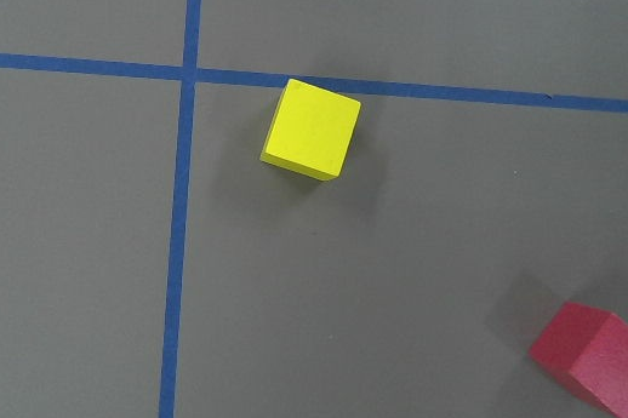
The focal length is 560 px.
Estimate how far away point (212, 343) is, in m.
0.39
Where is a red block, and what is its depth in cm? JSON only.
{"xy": [588, 348], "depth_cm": 35.6}
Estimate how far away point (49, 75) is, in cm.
39.2
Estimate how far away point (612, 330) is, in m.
0.36
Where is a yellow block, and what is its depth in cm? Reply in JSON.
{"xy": [313, 124], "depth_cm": 35.4}
